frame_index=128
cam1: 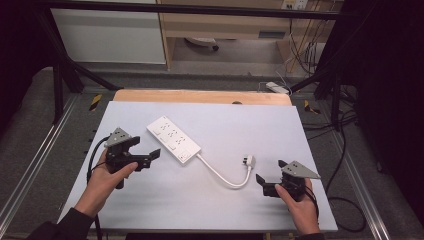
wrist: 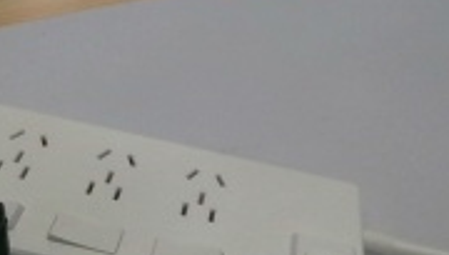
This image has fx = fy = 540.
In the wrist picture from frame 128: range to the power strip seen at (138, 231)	22.8 cm
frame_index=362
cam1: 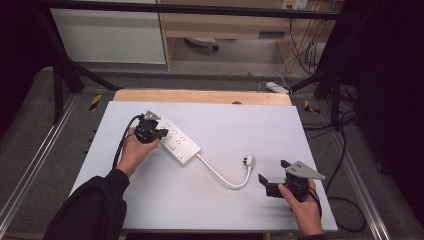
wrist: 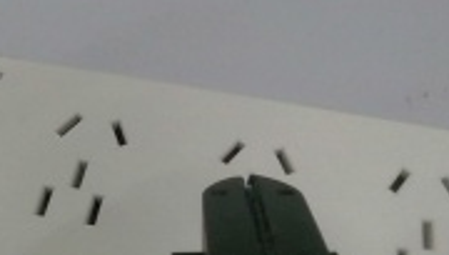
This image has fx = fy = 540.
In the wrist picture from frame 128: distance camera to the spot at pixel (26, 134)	26.2 cm
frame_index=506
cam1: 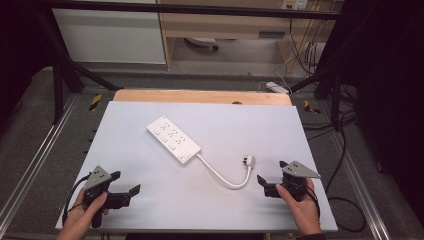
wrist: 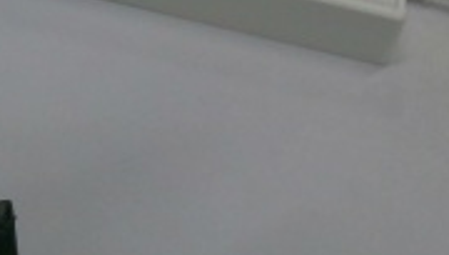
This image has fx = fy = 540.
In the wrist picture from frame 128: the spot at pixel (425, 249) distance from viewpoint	26.8 cm
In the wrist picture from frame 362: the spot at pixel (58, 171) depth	13.5 cm
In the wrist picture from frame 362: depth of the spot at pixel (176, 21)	20.5 cm
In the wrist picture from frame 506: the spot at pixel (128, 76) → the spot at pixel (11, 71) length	4.6 cm
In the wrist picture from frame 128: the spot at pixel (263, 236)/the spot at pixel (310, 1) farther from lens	the spot at pixel (310, 1)
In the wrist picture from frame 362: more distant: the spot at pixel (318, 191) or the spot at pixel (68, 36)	the spot at pixel (68, 36)
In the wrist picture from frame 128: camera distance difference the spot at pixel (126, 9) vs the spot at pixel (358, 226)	16.7 cm
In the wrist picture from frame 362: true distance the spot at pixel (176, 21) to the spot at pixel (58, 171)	8.9 cm
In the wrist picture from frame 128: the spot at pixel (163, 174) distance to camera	25.8 cm
